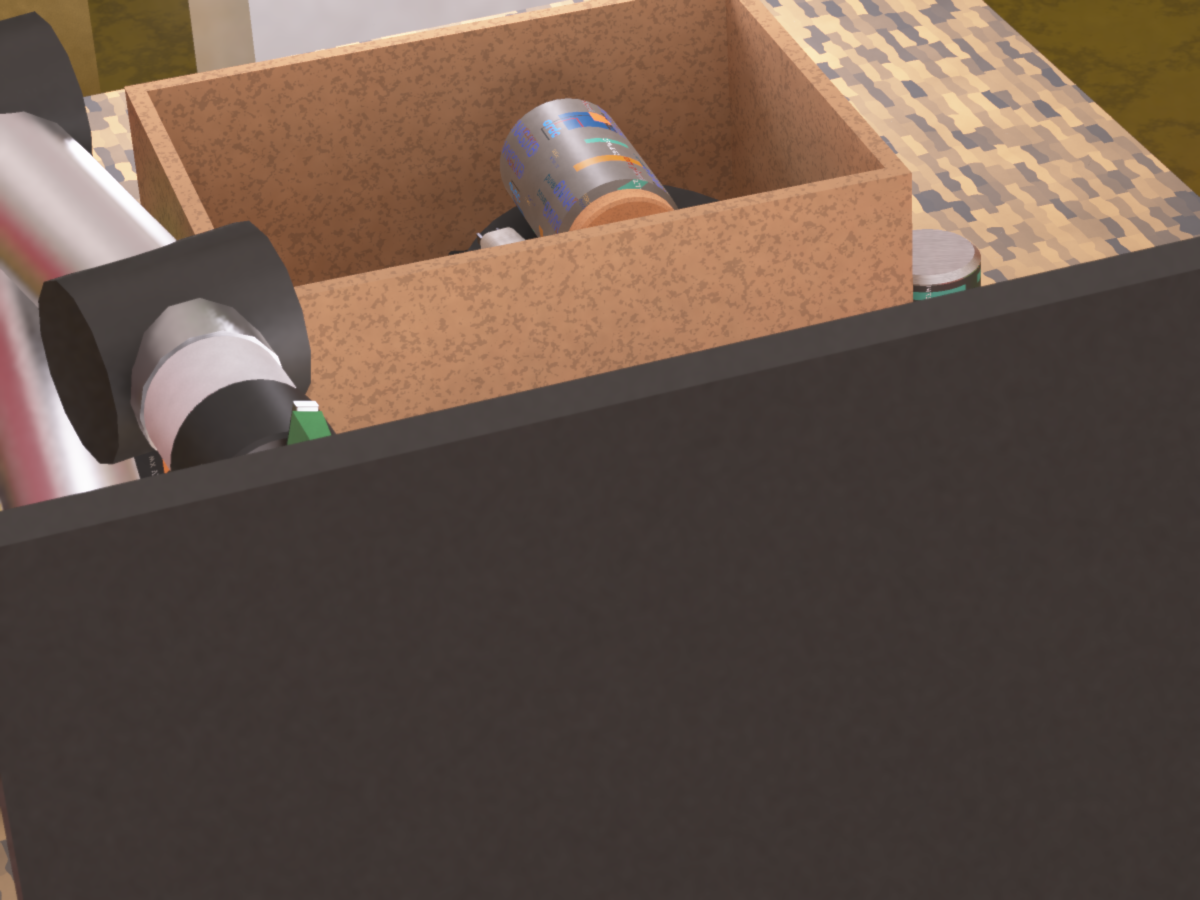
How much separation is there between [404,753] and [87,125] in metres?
0.73

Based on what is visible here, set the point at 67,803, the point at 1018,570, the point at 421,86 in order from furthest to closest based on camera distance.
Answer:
the point at 421,86
the point at 1018,570
the point at 67,803

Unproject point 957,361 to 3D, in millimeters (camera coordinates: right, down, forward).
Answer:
(117, -29, 1165)

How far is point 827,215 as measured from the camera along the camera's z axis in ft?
6.66

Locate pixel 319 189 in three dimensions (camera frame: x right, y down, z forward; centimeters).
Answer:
(-17.8, -16.5, 224.9)

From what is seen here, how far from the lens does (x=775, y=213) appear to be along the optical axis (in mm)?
2018

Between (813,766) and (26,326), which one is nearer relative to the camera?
(813,766)

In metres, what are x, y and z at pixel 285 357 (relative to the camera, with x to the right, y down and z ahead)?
(-0.154, -0.045, 1.738)

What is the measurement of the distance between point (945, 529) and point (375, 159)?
1104mm

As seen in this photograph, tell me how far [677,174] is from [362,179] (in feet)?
0.70

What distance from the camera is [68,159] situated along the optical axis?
1780 millimetres

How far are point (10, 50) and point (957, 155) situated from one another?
905mm

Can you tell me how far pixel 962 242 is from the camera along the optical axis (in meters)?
2.16

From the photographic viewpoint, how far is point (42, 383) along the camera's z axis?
1.82 metres

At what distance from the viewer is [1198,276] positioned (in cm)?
118.2

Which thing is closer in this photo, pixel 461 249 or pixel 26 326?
pixel 26 326

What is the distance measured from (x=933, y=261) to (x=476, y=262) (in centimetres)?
32.0

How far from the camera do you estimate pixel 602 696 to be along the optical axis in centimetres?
118.4

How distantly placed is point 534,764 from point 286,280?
0.59 m

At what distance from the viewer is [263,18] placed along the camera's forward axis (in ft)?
11.40

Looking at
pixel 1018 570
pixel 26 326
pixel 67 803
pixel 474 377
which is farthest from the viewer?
pixel 474 377

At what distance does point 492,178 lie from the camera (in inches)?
89.90
